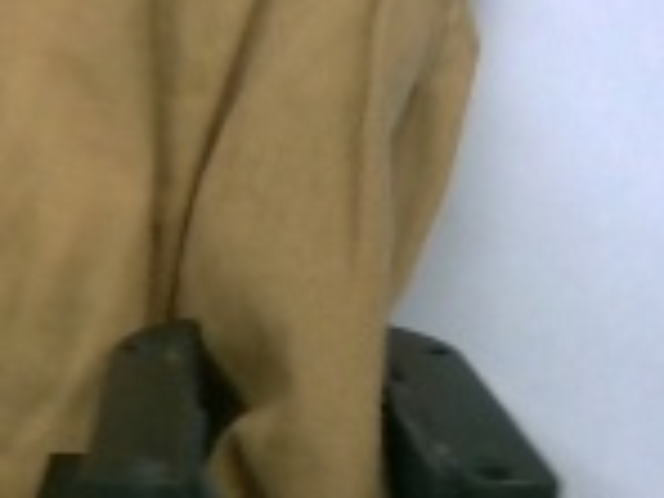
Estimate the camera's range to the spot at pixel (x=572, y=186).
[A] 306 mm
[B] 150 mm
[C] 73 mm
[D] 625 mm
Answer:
[B] 150 mm
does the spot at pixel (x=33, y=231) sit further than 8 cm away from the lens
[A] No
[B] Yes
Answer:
[B] Yes
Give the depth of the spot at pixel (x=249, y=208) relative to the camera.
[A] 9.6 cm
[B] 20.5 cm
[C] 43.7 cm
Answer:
[A] 9.6 cm
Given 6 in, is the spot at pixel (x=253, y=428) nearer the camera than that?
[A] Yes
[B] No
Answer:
[A] Yes
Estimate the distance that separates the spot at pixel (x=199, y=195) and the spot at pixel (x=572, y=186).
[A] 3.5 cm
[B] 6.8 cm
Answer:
[B] 6.8 cm
